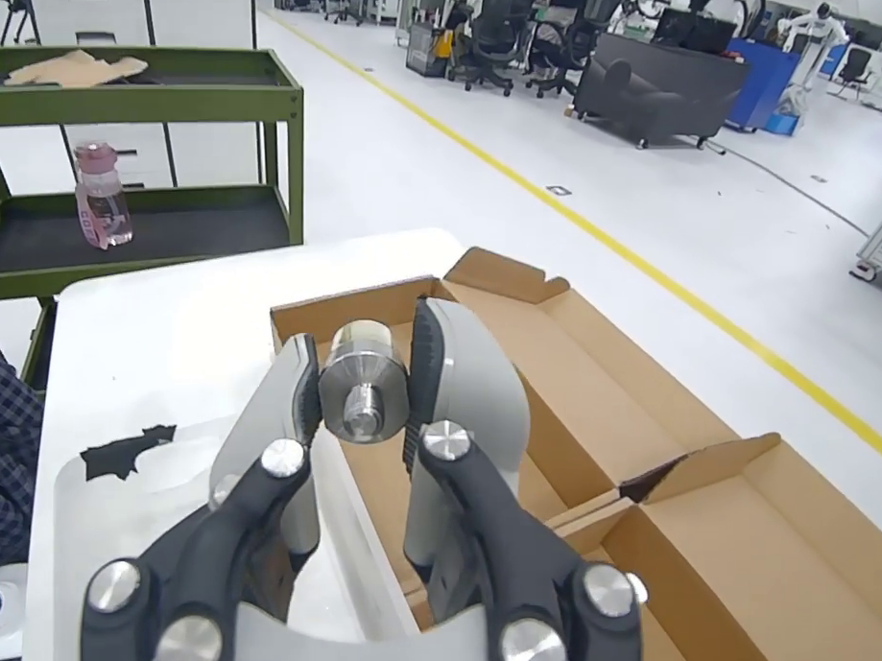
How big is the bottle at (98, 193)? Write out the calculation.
Actual size ≈ 21.5 cm
Opposite edges: (87, 142), (110, 246)
Apparent size = √((110 − 87)² + (246 − 142)²) = 107 px
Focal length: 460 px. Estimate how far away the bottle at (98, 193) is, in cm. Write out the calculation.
Distance = focal length × actual size ÷ apparent size = 460 × 21.5 ÷ 107 = 92.4 cm
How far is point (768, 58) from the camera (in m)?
3.117
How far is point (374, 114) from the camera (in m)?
3.059
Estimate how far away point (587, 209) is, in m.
2.252
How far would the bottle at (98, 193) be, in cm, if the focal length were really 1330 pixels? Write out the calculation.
Distance = focal length × actual size ÷ apparent size = 1330 × 21.5 ÷ 107 = 267.2 cm
